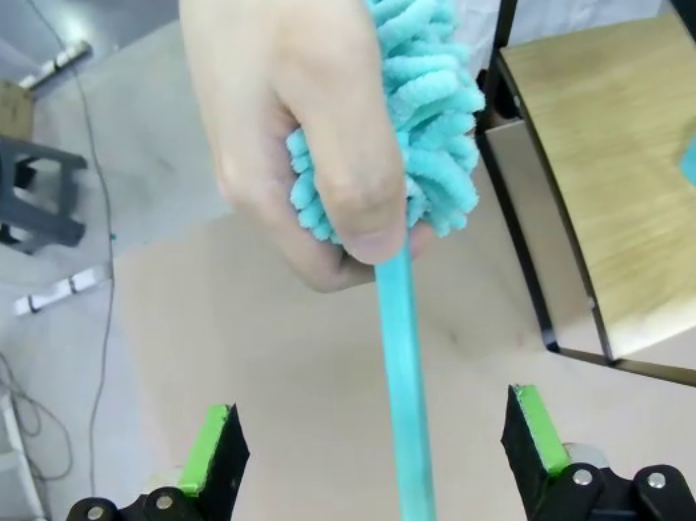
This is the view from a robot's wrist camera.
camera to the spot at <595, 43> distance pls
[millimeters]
262
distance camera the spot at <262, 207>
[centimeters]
14.4
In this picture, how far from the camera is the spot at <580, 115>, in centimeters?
25.8
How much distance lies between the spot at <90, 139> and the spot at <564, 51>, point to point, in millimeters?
1759
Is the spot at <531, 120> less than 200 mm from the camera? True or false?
False
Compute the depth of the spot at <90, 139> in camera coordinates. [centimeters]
159.8
